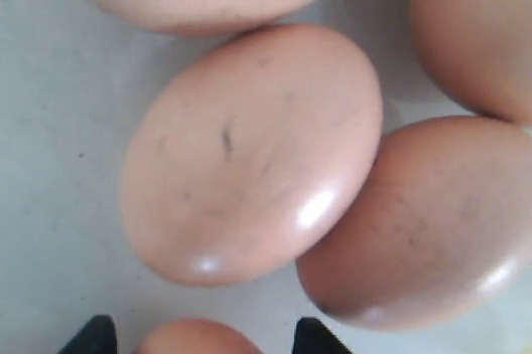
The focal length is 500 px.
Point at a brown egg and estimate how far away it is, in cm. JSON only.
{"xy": [434, 235], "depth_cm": 9.6}
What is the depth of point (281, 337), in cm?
10.5
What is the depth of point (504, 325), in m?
0.164
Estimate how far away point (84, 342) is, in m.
0.096
